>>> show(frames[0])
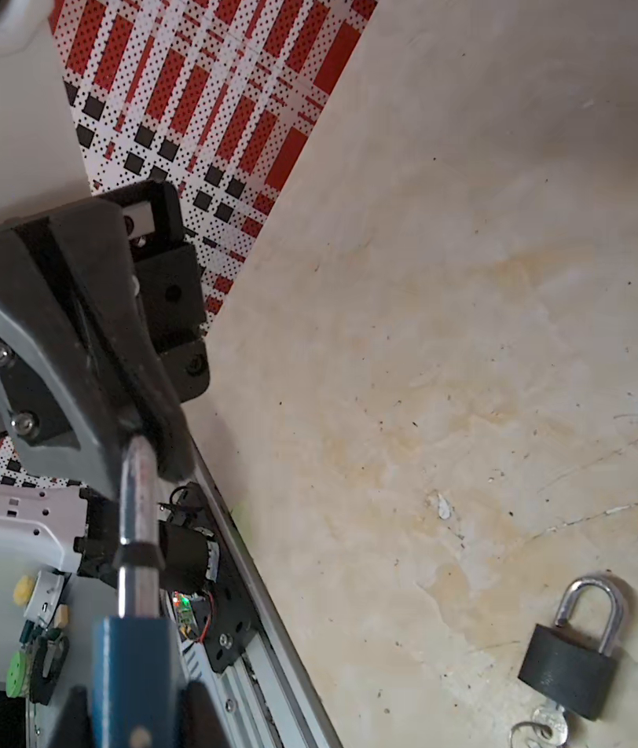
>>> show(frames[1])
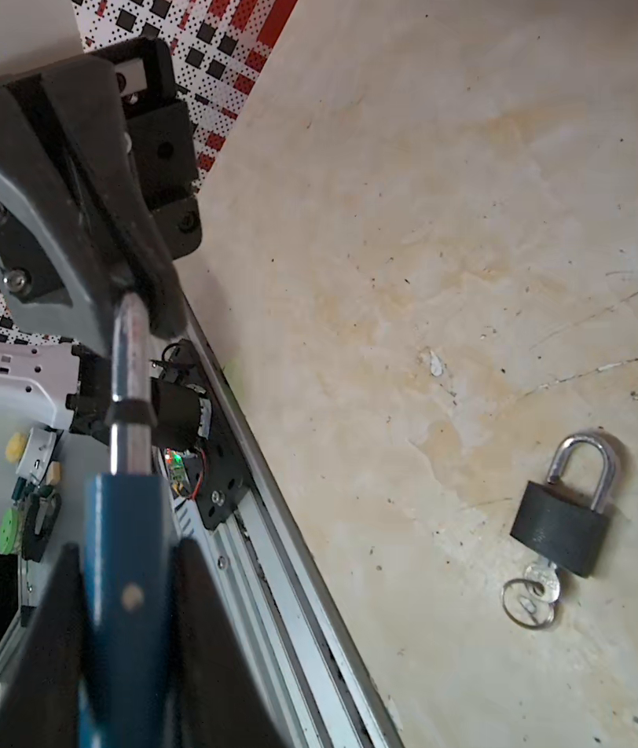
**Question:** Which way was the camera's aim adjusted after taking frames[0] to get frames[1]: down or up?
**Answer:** down

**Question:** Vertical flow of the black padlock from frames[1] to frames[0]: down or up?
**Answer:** down

